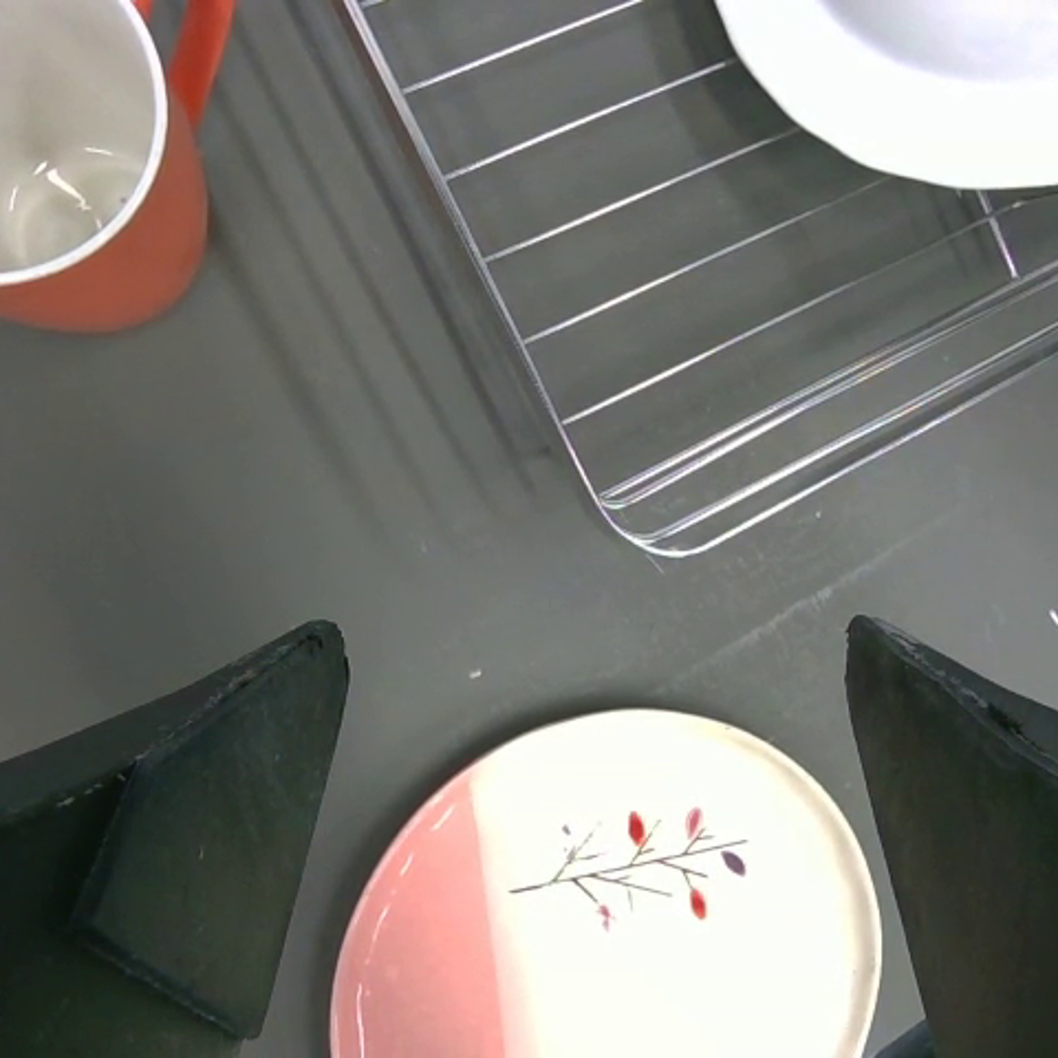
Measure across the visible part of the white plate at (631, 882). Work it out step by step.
Actual size ≈ 19.1 cm
Edge pixels: (371, 883), (869, 883)
Size in pixels = 869 - 371 = 498 px
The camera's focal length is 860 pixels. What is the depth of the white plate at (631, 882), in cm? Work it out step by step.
Distance from the camera = focal length · actual size / size in pixels = 860 · 19.1 / 498 = 33.0 cm
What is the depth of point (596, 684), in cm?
32.3
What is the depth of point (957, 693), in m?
0.10
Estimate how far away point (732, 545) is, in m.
0.34
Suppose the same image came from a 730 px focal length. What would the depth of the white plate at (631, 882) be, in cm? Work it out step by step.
Distance from the camera = focal length · actual size / size in pixels = 730 · 19.1 / 498 = 28.0 cm
